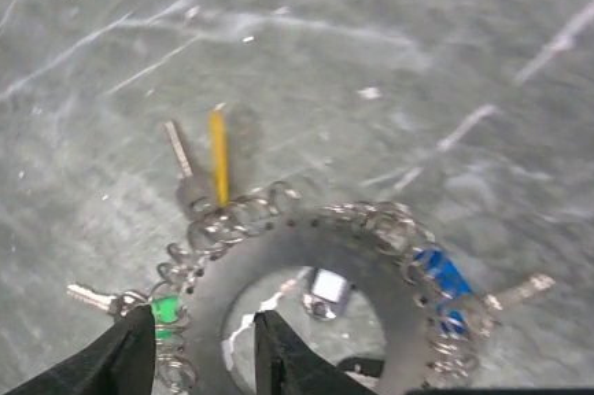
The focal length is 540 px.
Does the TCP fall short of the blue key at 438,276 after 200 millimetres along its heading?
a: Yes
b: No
b
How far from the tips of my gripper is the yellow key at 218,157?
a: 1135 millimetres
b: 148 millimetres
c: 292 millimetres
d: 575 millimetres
b
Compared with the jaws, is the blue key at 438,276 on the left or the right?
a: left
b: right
b
